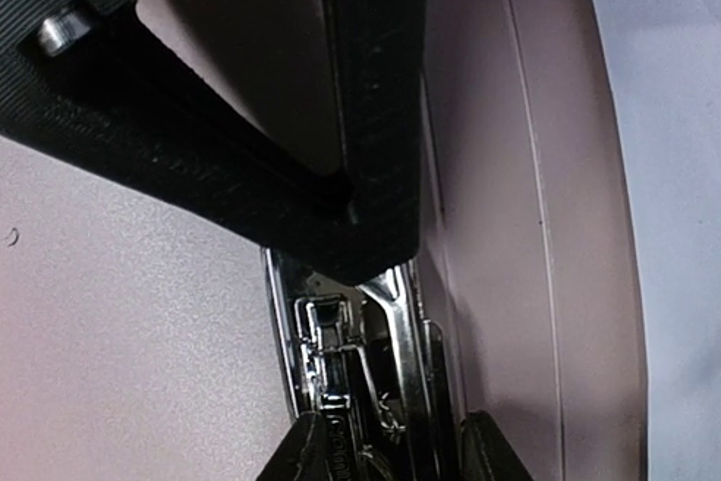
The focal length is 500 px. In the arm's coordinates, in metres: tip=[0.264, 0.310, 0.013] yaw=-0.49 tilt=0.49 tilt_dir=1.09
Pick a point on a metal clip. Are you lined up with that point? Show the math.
Metal clip: pixel (359, 346)
Where the gripper would land: (395, 434)
Offset right in the picture ≈ -0.007 m
Offset up in the picture ≈ 0.019 m
Picture right, in the arm's axes = (cos(yaw), sin(yaw)) = (cos(-0.49), sin(-0.49)) = (0.882, -0.471)
Picture up, in the arm's axes = (-sin(yaw), cos(yaw)) = (0.471, 0.882)
Move = offset right · picture right + offset up · picture up = -0.007 · (0.882, -0.471) + 0.019 · (0.471, 0.882) = (0.003, 0.020) m
New position = tip + move = (0.264, 0.310) + (0.003, 0.020) = (0.267, 0.330) m
Length of the move = √(0.003² + 0.020²) = 0.02022 m
Lined up (within 0.02 m)? 0.02022 ≥ 0.02, so no
